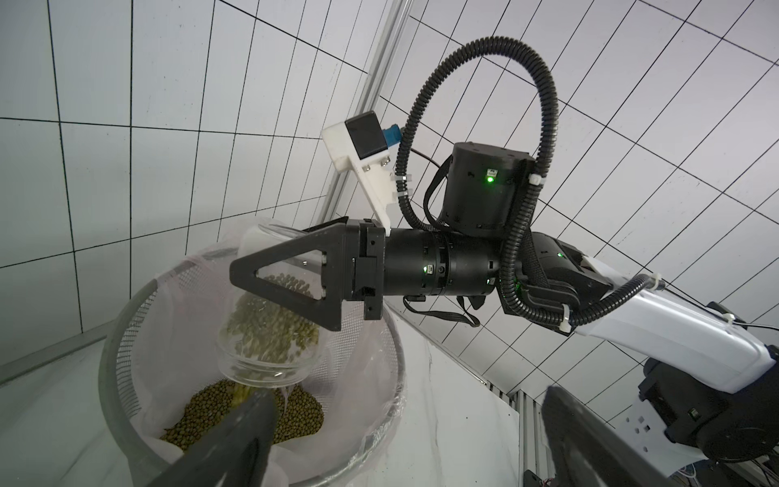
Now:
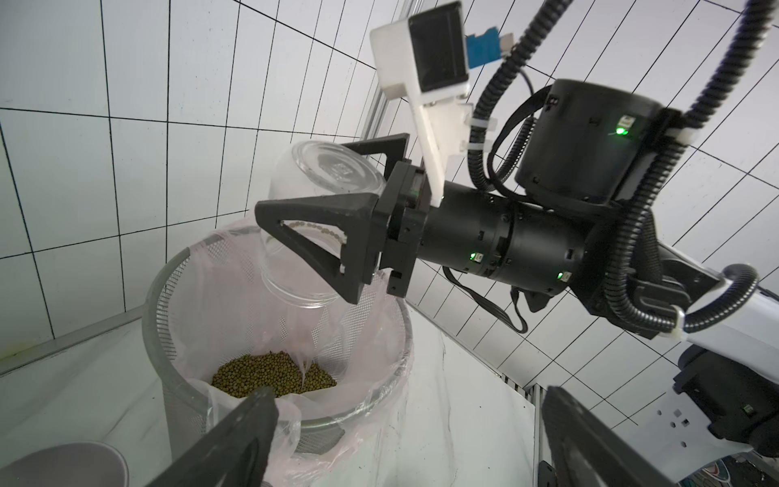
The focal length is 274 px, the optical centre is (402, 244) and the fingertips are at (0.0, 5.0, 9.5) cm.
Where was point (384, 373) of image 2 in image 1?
[377, 413]
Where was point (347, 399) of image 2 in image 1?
[338, 451]
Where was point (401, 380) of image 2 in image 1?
[395, 421]
